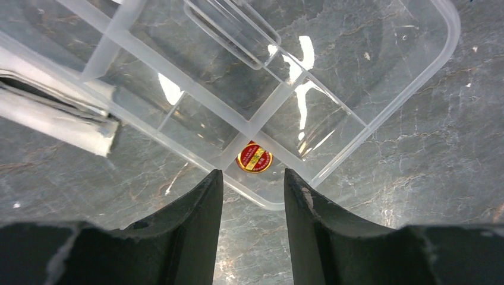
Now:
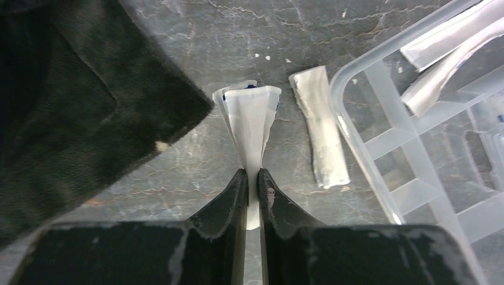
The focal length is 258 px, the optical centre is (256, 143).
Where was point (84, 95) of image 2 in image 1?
out of view
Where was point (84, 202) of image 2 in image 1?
out of view
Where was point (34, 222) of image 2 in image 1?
out of view
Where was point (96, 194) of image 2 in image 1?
out of view
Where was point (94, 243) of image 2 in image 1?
on the gripper
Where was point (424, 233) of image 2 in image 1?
on the gripper
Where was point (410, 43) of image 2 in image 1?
out of view
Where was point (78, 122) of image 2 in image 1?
out of view
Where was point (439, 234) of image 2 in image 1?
on the gripper
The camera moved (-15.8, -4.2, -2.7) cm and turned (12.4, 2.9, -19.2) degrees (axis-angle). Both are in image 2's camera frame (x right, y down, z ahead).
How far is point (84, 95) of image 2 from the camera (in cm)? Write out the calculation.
Match in image 1: out of view, so can't triangulate
Depth ≈ 16.4 cm
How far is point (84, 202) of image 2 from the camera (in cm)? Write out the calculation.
Match in image 1: out of view, so can't triangulate
Depth ≈ 18.8 cm
